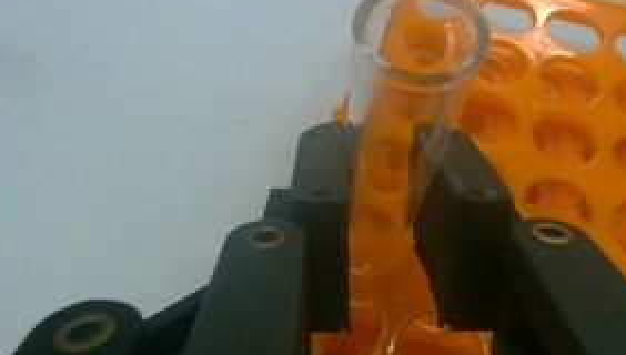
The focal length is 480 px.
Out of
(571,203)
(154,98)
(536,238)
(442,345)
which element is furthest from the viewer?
(154,98)

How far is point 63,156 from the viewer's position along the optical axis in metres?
0.189

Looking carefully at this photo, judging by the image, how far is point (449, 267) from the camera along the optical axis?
0.253 ft

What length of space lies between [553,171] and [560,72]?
0.129ft

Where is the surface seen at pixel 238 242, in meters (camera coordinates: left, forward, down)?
(0.011, 0.074, 0.010)

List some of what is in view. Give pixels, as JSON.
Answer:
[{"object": "clear glass test tube", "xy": [414, 89]}]

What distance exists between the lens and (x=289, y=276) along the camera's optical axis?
0.066 m

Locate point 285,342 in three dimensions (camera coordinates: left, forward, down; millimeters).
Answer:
(3, 55, 18)

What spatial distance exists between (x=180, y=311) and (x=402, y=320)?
0.044 meters

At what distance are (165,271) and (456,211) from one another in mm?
117

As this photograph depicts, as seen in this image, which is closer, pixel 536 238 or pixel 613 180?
pixel 536 238

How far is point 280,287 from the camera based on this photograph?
6.4 centimetres

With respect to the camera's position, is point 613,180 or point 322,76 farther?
point 322,76

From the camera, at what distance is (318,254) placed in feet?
0.257

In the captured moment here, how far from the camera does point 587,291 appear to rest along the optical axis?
0.194 ft

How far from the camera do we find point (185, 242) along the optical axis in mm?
169

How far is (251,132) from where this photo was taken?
0.630 ft
